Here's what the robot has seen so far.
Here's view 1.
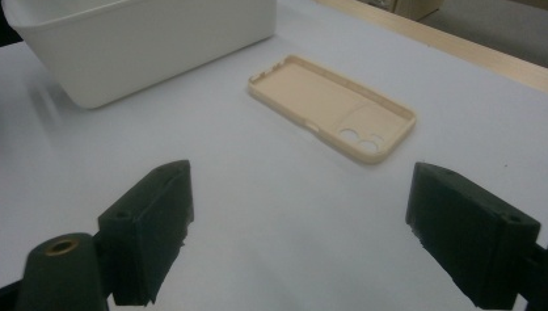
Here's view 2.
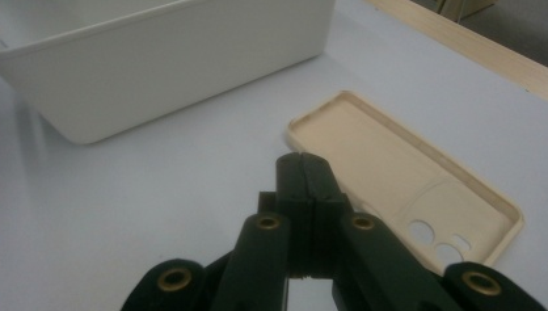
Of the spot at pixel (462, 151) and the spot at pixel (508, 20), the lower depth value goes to the spot at pixel (462, 151).
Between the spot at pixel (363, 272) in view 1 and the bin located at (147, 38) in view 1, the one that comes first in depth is the spot at pixel (363, 272) in view 1.
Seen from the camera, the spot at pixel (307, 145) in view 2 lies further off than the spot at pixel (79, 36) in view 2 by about 65 mm.
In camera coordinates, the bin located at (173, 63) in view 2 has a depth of 220 mm.
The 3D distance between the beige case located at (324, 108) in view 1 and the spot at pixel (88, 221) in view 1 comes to 230 mm.
